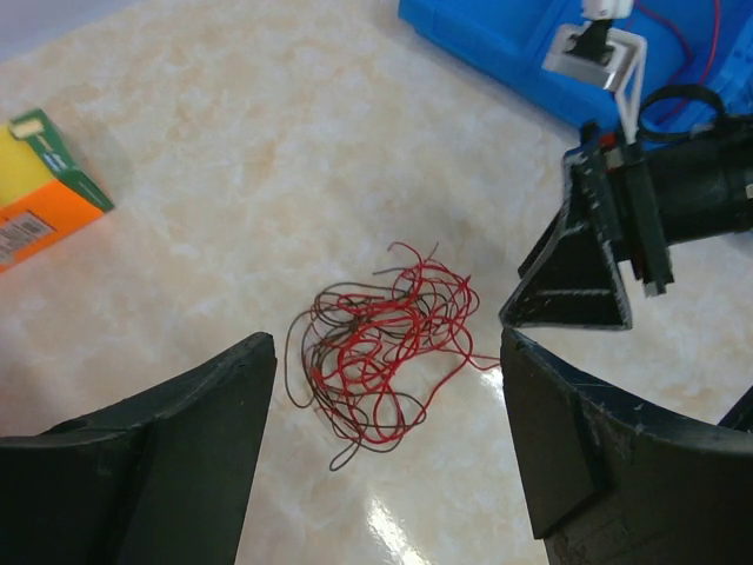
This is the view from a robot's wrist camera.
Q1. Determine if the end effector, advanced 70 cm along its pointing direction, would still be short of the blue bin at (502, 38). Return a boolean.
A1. false

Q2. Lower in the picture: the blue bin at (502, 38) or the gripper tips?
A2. the gripper tips

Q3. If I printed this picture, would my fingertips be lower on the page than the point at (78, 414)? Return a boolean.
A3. false

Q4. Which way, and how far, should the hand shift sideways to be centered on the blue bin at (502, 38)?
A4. right: 4.4 in

